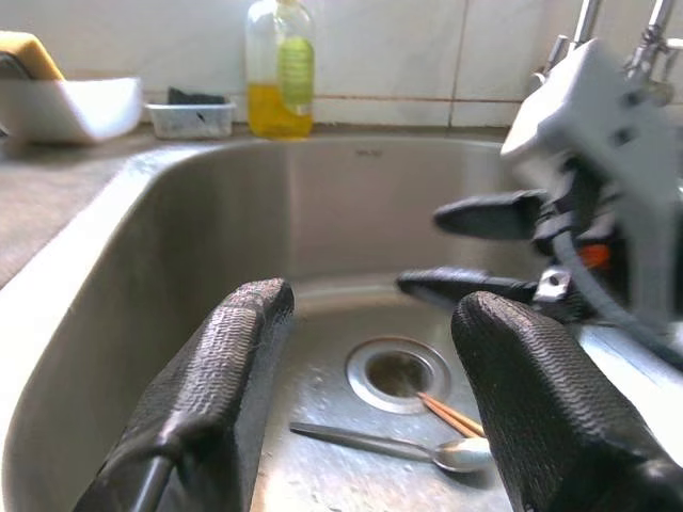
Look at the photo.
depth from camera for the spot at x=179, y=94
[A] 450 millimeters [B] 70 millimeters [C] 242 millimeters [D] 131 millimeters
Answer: A
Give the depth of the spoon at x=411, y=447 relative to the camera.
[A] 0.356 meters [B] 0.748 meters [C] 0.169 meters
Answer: A
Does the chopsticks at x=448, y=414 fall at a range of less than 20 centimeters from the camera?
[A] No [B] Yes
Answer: A
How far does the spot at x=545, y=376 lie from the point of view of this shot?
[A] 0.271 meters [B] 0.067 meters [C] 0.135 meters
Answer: B
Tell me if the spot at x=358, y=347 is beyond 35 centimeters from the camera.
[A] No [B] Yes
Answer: B
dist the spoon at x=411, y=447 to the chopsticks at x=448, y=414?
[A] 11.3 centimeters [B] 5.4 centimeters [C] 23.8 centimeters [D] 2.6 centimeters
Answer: B
